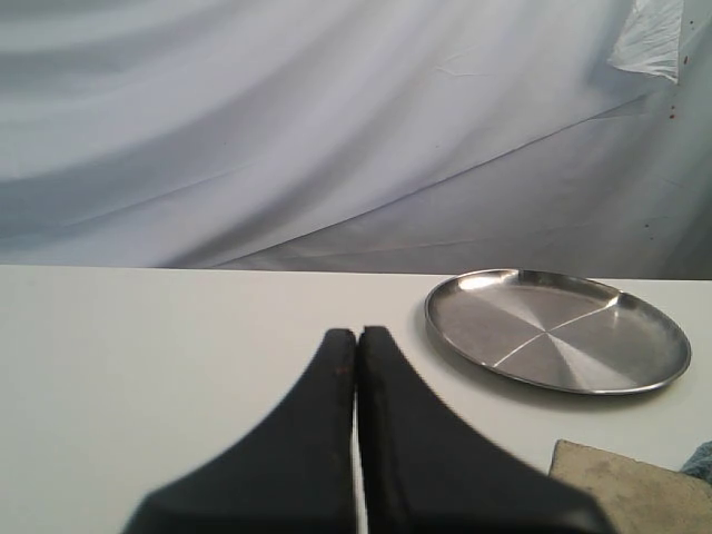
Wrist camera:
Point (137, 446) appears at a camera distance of forty centimetres.
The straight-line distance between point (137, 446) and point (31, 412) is ten centimetres.
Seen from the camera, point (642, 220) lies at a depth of one hundred eight centimetres.
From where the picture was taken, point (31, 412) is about forty-three centimetres away.
